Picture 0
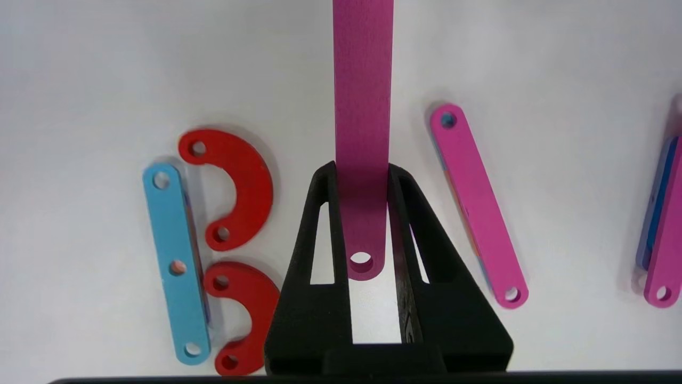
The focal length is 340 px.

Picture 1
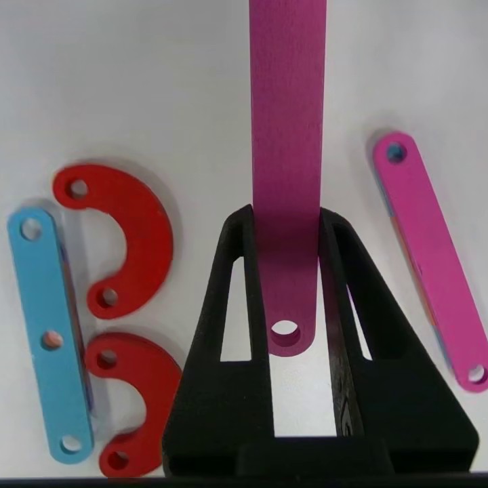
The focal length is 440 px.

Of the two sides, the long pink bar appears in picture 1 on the right.
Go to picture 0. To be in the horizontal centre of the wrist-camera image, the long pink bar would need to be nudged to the left.
